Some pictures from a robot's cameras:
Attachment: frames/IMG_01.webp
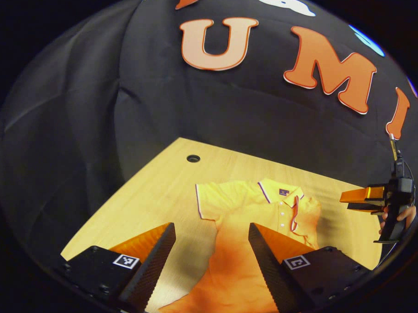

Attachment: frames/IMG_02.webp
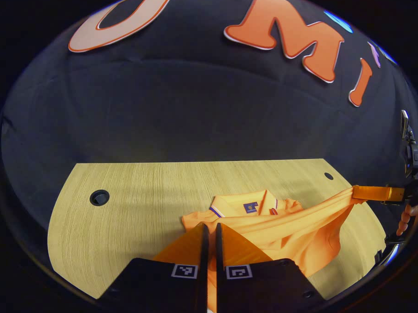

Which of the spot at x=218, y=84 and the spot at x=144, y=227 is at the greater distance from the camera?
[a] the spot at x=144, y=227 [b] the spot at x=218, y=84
b
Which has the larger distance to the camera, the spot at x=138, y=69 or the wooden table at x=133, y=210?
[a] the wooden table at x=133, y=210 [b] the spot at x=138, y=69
a
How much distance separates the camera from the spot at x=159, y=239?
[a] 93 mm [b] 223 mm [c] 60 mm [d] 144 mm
b
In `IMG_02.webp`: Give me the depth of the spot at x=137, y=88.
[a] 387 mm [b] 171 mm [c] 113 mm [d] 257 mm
d
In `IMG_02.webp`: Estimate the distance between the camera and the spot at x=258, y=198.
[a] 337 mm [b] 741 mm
a
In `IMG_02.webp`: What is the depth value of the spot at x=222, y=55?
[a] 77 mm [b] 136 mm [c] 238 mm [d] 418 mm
c
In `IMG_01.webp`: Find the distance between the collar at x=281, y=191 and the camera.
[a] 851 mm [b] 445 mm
b
